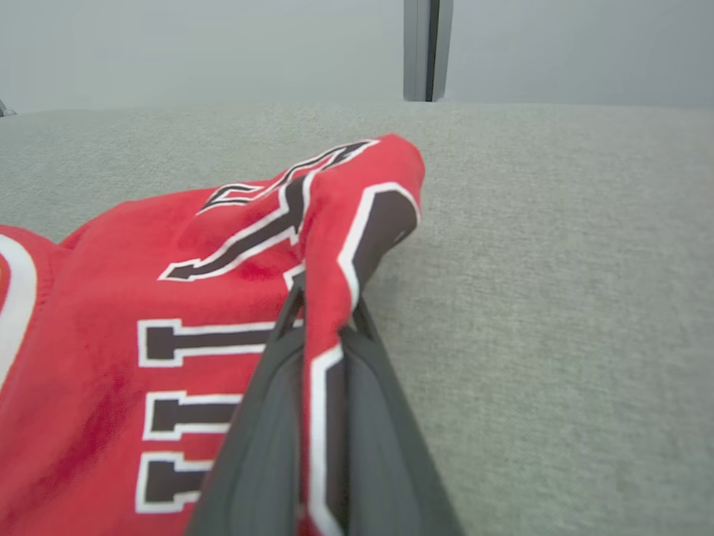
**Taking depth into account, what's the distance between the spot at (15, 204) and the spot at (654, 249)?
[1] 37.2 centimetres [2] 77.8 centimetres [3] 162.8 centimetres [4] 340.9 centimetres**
[1]

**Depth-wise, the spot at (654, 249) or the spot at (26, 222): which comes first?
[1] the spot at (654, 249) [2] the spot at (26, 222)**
[1]

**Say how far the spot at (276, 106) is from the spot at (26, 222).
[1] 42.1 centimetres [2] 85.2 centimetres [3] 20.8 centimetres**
[3]

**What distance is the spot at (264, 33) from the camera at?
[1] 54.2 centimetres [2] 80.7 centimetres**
[1]

